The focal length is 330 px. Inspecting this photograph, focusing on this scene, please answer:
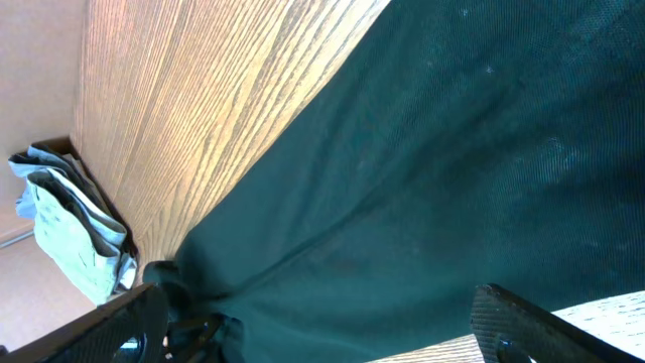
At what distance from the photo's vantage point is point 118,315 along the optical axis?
73 millimetres

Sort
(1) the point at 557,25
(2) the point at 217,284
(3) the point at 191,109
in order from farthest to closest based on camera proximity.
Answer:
(2) the point at 217,284 → (3) the point at 191,109 → (1) the point at 557,25

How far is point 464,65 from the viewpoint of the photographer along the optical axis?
0.164 m

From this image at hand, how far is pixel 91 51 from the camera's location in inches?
17.26

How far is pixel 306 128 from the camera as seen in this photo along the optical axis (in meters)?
0.240

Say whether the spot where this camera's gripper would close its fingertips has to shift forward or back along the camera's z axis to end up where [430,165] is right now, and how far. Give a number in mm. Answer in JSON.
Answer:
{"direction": "forward", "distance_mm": 98}

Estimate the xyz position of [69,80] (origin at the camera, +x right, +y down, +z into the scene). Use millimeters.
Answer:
(-380, -152, 491)

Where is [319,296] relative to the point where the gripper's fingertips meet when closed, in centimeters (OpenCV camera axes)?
(0.0, 6.9, 19.6)

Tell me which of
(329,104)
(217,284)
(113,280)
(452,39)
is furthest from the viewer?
(113,280)

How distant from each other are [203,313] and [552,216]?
1.316 ft

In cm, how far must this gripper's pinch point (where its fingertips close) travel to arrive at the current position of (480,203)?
12.7

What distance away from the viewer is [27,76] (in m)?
0.442

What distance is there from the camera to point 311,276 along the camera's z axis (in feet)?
0.945

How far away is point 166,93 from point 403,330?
32.6 centimetres

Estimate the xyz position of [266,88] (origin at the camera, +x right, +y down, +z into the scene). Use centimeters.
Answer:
(-4.2, -7.3, 25.9)

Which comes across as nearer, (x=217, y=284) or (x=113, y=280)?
(x=217, y=284)

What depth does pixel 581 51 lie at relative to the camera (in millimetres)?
137

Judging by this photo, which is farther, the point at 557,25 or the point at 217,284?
the point at 217,284

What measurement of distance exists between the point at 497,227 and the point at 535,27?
0.101 metres

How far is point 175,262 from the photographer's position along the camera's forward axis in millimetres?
443

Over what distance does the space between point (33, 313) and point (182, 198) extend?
2.436ft

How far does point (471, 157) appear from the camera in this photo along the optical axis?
178 mm

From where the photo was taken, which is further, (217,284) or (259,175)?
(217,284)

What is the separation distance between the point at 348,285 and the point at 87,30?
1.514ft

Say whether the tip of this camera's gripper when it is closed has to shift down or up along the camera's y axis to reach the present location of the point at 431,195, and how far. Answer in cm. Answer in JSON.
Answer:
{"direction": "up", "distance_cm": 2.6}

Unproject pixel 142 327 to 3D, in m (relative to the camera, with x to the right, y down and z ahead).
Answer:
(-0.045, 0.037, 0.082)

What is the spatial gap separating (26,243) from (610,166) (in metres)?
1.113
